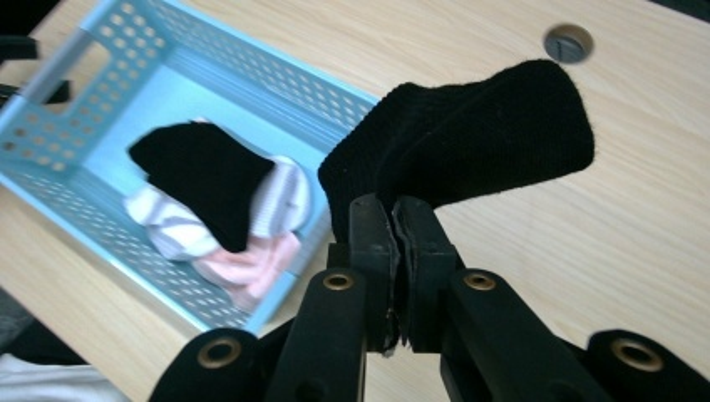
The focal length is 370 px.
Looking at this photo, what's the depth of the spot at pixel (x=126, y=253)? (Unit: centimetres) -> Roughly 29.0 cm.
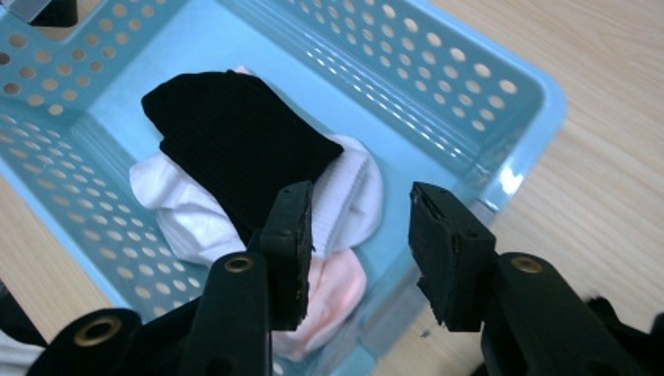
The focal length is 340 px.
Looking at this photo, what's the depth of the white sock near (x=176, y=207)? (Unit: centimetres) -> Roughly 23.0 cm.
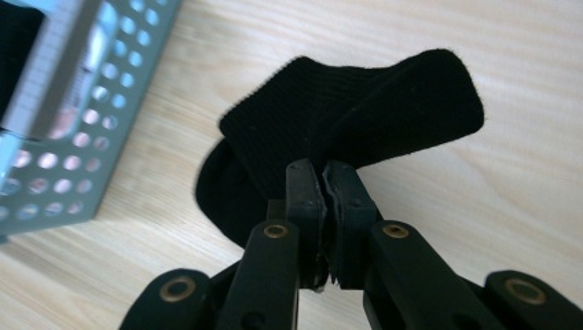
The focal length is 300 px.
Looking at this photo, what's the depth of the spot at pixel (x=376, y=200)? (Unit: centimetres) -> Roughly 18.7 cm.
